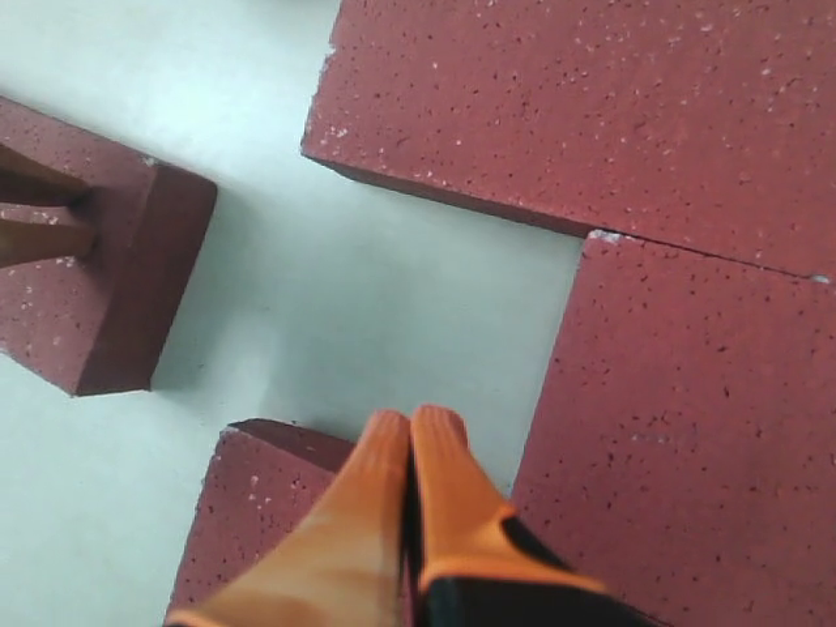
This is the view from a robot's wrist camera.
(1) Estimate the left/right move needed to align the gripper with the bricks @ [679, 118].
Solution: Looks like 9 centimetres to the right.
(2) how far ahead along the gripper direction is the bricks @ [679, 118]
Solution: 12 centimetres or so.
